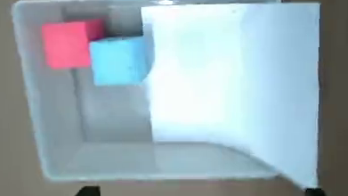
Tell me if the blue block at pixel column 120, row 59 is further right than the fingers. No.
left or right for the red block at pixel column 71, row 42 Left.
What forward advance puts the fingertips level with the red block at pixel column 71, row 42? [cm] 30.5cm.
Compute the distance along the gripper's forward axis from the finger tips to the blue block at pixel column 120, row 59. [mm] 307mm.
